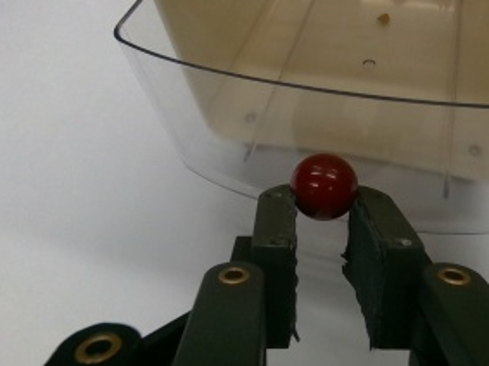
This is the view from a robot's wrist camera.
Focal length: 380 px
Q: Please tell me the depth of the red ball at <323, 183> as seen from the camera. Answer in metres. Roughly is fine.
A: Close to 0.10 m.
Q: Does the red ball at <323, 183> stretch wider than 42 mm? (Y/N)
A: N
